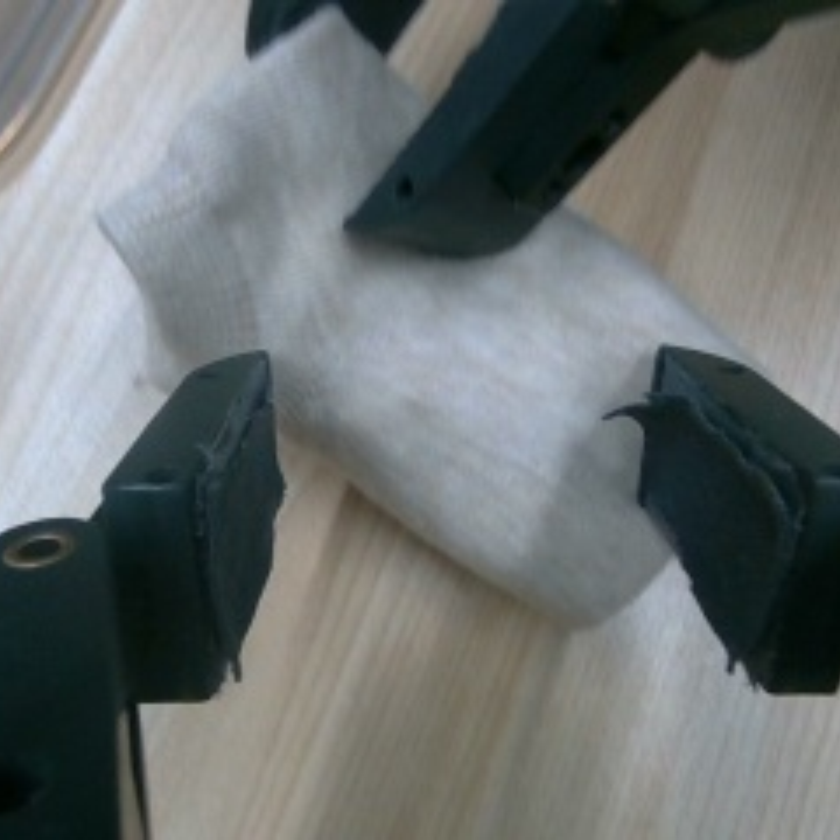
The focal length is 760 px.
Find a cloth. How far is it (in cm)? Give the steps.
Location: (456, 362)
Edge pixels: (177, 137), (656, 529)
Size in the image = √((656 − 177)² + (529 − 137)²) = 619 px
Real size ≈ 8.1 cm
Distance from the camera = focal length × real size / size in the image = 760 × 8.1 / 619 = 9.9 cm
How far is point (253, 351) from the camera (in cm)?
9.9
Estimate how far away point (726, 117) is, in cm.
14.3
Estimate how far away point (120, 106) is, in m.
0.14
